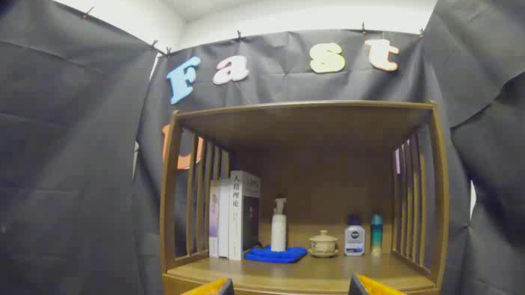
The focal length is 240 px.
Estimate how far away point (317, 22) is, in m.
1.304
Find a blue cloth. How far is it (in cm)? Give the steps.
Position in the image: (262, 255)
Endpoints: (248, 252), (303, 256)
Apparent span = √((303 - 248)² + (256 - 252)²) = 55 px
Real span ≈ 14.8 cm
Depth = focal length · real span / apparent span = 240 · 14.8 / 55 = 64.6 cm
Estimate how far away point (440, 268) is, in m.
0.347
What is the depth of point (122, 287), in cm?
96.5
